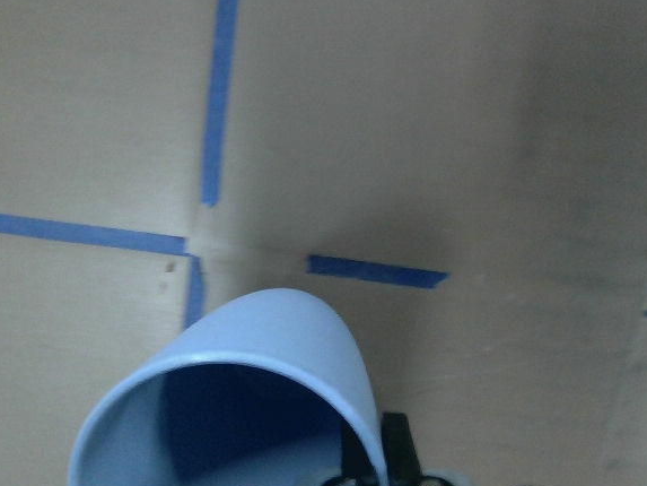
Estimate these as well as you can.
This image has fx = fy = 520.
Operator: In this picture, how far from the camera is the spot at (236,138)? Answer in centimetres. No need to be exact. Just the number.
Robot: 26
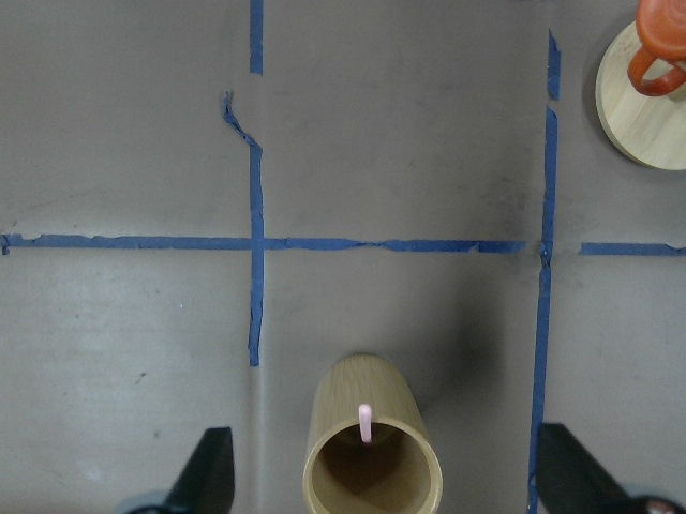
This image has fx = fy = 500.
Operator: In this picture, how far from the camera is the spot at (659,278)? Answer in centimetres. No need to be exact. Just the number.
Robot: 41
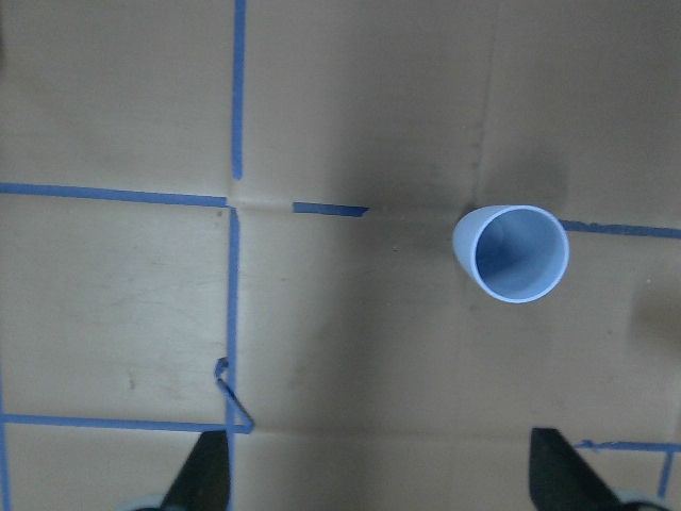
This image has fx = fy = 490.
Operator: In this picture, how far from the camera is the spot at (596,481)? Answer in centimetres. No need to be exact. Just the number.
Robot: 11
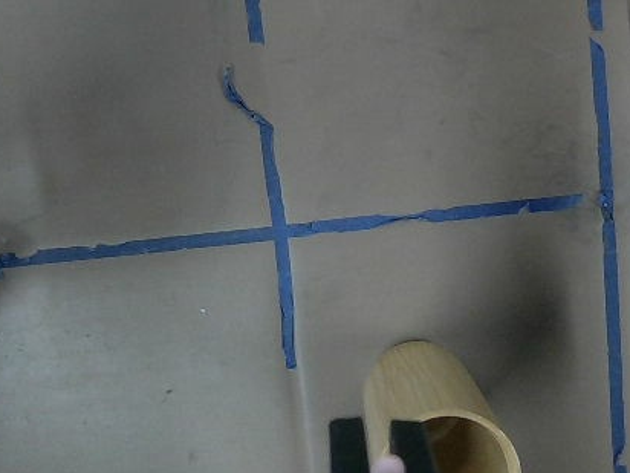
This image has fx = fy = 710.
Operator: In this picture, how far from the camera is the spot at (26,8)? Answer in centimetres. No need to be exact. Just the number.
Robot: 48
